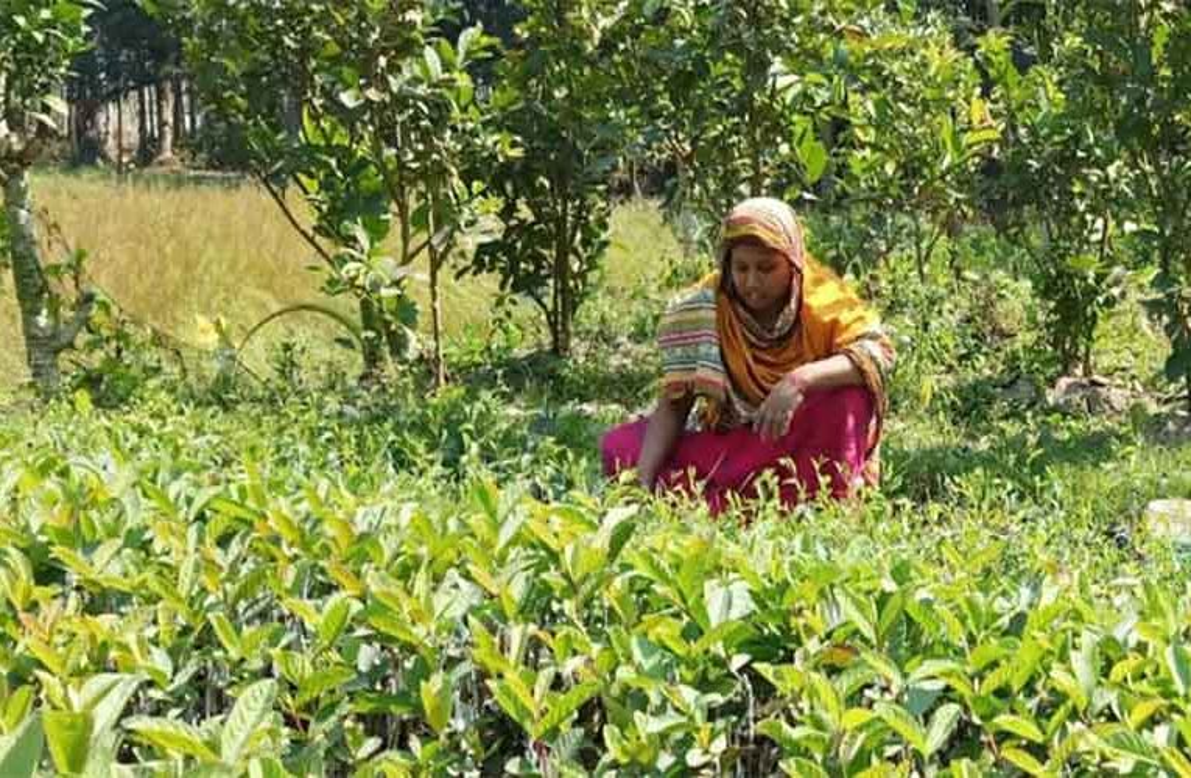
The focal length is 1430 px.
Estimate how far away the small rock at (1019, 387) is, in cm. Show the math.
Edges: (1001, 390), (1041, 390)
Real size ≈ 17.4 cm
Apparent size = 1041 − 1001 = 40 px
Distance = focal length × real size / apparent size = 1430 × 17.4 / 40 = 622.0 cm
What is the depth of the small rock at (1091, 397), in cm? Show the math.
Edges: (1048, 391), (1135, 399)
Real size ≈ 37.4 cm
Apparent size = √((1135 − 1048)² + (399 − 391)²) = 87 px
Distance = focal length × real size / apparent size = 1430 × 37.4 / 87 = 614.7 cm
